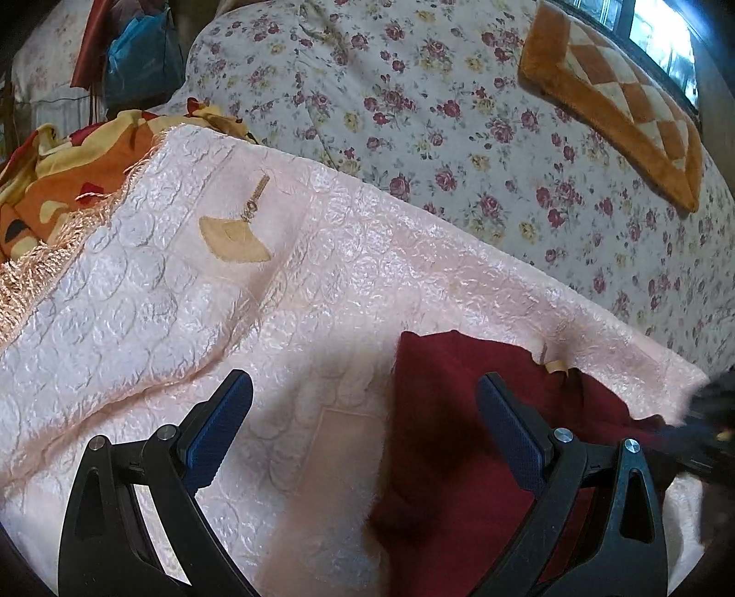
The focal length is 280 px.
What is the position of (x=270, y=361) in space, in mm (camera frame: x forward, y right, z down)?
(216, -76, 49)

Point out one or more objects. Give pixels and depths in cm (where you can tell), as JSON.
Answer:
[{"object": "pink quilted cover", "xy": [285, 322], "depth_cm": 24.2}, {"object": "orange checked cushion", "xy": [620, 106]}, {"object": "dark red garment", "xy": [460, 441]}, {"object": "blue bag", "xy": [138, 64]}, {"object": "floral bedspread", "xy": [460, 115], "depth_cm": 29.9}]

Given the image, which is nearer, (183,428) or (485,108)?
(183,428)

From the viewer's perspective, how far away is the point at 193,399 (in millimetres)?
168

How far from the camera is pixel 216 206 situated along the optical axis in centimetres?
21.9

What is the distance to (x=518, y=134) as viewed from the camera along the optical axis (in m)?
0.286

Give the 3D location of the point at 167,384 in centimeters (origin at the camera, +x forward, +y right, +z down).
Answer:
(15.5, -13.7, 5.8)

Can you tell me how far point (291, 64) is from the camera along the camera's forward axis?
12.01 inches

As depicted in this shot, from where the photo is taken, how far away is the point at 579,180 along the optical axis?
274mm

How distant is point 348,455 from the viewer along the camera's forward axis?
0.166 meters

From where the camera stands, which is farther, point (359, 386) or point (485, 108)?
point (485, 108)

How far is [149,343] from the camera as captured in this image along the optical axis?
151mm

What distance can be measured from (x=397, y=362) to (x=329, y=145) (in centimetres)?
27.1

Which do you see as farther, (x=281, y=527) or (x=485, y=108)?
(x=485, y=108)

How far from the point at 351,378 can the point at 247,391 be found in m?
0.121

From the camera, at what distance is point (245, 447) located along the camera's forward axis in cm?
15.4

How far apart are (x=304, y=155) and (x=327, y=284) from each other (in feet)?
0.598

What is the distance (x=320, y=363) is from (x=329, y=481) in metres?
0.099
